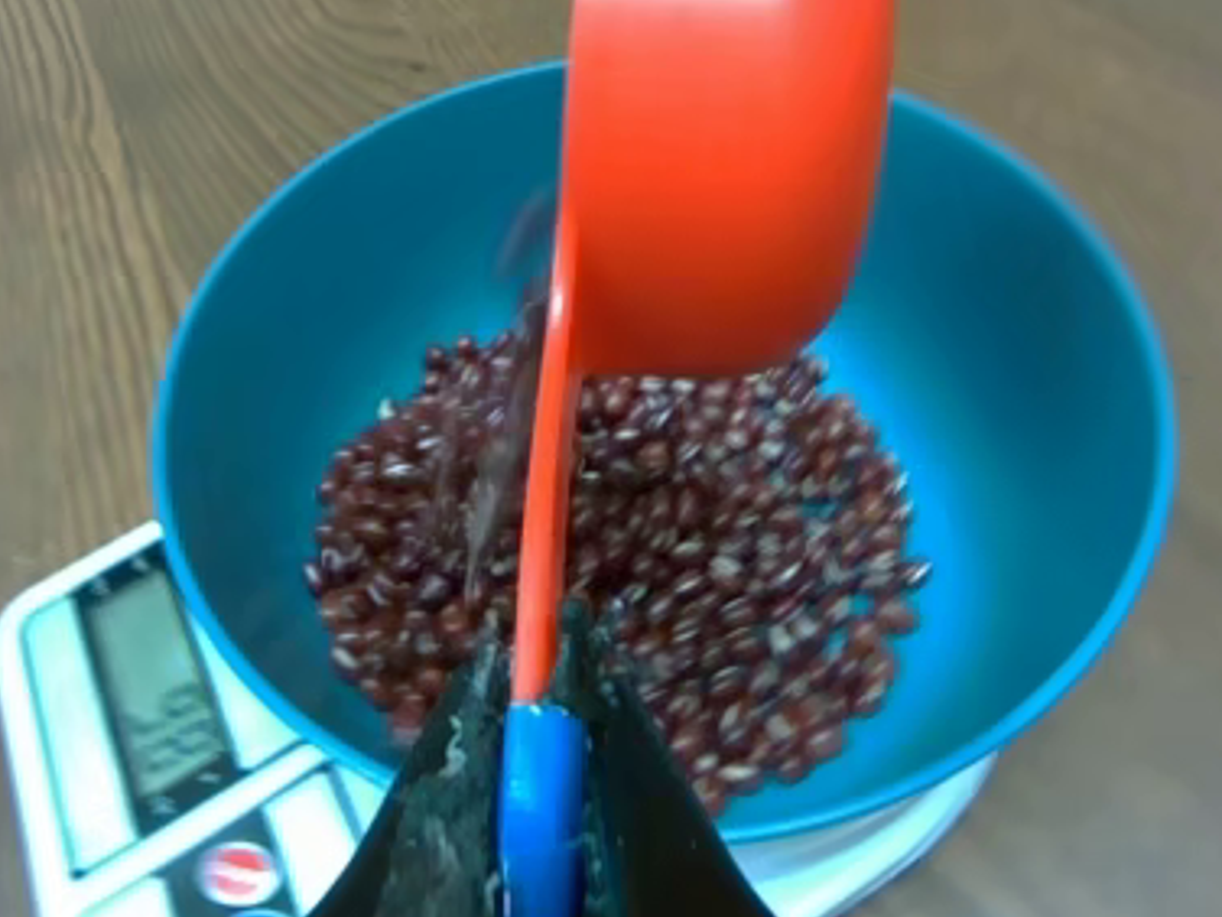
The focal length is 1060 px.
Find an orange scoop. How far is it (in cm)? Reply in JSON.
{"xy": [729, 37], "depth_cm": 9.6}
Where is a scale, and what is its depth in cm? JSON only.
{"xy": [196, 817], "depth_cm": 21.5}
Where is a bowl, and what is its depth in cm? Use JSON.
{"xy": [989, 343], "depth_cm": 21.7}
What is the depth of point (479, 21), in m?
0.45
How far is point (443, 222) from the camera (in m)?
0.24
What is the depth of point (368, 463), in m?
0.23
